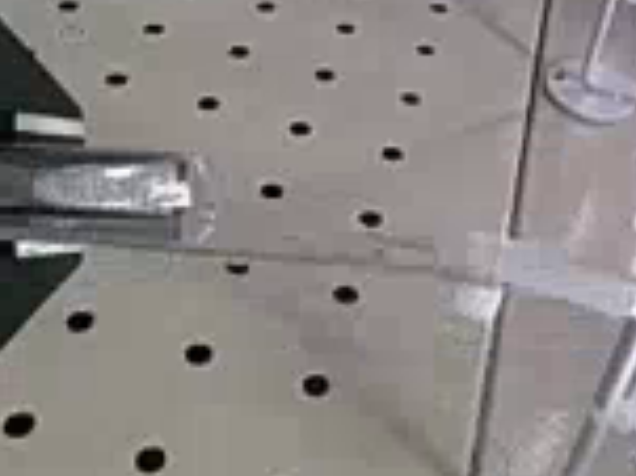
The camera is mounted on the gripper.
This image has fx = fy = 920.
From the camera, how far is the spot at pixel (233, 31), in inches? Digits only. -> 12.2
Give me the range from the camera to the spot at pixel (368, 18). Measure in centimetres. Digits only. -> 32.4
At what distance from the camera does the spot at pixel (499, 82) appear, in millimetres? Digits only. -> 308
